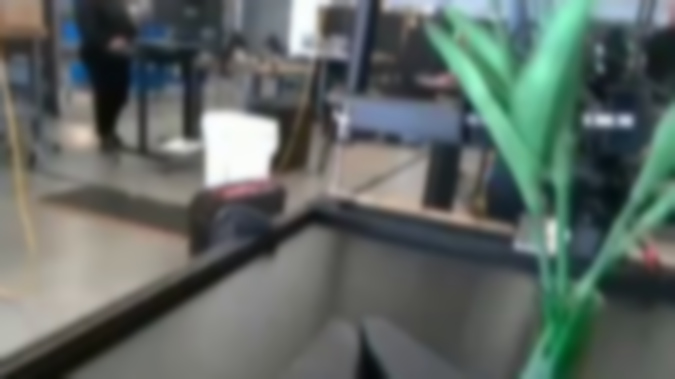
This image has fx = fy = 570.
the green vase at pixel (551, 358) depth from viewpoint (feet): 1.0
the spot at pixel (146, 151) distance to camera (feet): 14.8
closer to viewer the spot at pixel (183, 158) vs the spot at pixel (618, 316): spot at pixel (618, 316)
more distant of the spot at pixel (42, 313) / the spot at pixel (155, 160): spot at pixel (155, 160)
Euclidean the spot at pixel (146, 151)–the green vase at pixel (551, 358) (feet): 14.9
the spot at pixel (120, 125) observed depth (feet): 16.8
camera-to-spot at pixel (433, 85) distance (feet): 4.3
